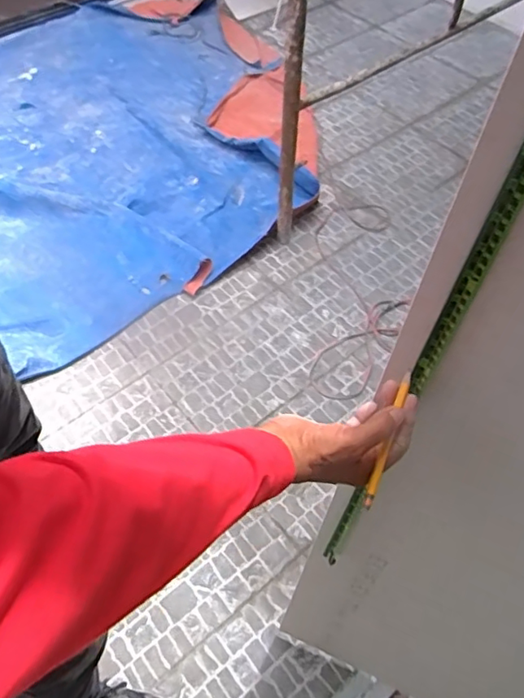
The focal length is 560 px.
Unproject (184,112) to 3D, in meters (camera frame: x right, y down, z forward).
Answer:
(-0.322, -0.980, 2.313)

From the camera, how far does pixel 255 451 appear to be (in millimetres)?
444

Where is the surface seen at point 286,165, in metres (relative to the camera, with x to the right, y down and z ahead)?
(0.069, -0.528, 1.605)

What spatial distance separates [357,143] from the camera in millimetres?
2178

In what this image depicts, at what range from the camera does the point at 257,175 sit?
2.036 meters

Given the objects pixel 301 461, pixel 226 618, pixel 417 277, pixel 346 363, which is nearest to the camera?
pixel 301 461

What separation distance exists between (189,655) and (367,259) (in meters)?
1.228

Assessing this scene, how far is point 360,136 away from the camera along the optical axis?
7.337 feet

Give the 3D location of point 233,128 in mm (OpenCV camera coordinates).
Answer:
(-113, -891, 2249)

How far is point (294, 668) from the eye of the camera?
1.092 m

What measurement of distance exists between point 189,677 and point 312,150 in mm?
1700

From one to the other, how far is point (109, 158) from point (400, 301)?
1.221 meters

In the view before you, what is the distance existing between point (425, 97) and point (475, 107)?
21.8cm

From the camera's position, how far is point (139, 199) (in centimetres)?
192.7

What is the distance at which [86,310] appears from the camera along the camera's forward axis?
5.253ft

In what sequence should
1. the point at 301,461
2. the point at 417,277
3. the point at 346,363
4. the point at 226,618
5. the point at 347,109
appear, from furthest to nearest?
the point at 347,109
the point at 417,277
the point at 346,363
the point at 226,618
the point at 301,461

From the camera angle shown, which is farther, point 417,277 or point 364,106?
point 364,106

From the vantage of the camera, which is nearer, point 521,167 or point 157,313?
point 521,167

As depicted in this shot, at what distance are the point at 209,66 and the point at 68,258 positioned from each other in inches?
51.87

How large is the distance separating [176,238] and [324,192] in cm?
58.2

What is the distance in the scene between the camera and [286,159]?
1590 millimetres

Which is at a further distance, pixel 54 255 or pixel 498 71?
pixel 498 71

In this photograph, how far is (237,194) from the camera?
196.5 cm
